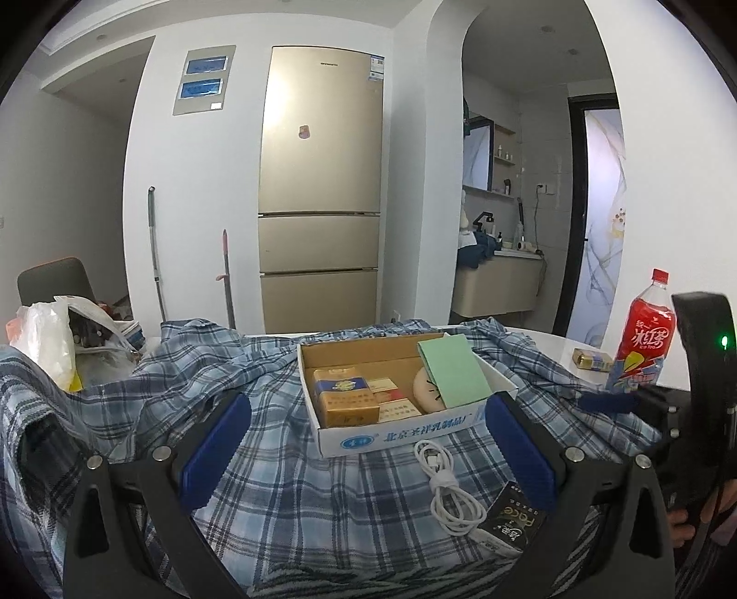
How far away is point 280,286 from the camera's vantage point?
1.15 metres

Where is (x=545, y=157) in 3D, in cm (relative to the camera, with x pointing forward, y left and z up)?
(168.0, -140.0, 121.4)

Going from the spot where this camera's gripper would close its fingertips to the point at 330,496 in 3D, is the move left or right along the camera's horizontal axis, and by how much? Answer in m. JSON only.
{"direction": "left", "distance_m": 0.031}

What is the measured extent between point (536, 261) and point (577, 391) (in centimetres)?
167.2

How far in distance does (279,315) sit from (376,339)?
860mm

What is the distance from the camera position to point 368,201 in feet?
3.80

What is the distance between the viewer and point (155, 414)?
23.2 cm

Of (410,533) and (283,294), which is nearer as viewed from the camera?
(410,533)

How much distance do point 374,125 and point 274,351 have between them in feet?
3.54

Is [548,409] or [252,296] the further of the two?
[252,296]

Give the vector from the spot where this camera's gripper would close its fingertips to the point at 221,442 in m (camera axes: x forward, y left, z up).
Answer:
(-0.053, 0.049, -0.009)

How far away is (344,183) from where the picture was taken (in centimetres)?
109.7

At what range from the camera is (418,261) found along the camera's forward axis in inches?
56.65

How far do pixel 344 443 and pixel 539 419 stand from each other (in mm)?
249

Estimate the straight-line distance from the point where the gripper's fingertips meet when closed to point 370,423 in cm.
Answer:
14.7

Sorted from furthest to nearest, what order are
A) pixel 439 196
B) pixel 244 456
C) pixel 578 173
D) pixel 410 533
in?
pixel 578 173 > pixel 439 196 > pixel 244 456 > pixel 410 533

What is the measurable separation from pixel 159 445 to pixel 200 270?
1.51 m

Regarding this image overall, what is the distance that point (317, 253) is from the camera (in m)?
1.16

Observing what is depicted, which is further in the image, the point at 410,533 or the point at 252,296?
the point at 252,296

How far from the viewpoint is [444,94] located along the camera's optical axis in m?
1.15

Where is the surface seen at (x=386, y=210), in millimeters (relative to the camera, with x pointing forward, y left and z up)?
(1726, -115, 641)

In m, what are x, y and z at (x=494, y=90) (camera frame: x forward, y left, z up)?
(1.620, -1.037, 1.813)

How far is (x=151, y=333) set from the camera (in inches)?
56.15

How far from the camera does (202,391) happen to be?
291 millimetres

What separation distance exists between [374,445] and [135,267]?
179.3cm

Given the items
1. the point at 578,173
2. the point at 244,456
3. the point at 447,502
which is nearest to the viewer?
the point at 447,502

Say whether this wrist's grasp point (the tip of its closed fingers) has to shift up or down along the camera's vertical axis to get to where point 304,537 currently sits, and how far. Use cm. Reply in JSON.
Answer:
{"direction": "down", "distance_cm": 13.1}
